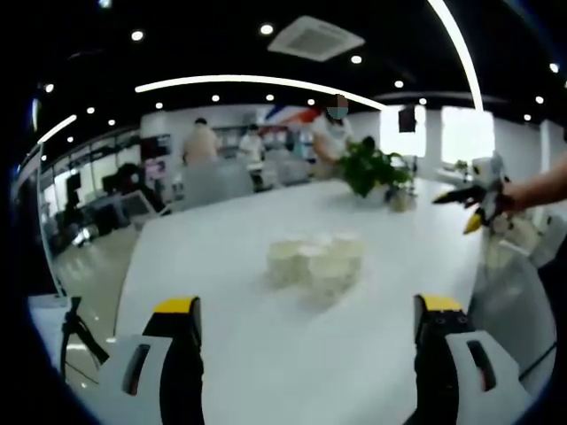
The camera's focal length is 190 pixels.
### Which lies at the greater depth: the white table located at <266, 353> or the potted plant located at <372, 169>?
potted plant

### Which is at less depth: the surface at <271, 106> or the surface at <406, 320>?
surface at <406, 320>

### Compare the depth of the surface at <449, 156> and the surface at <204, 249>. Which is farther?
surface at <449, 156>

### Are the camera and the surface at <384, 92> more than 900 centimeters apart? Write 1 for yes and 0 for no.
0

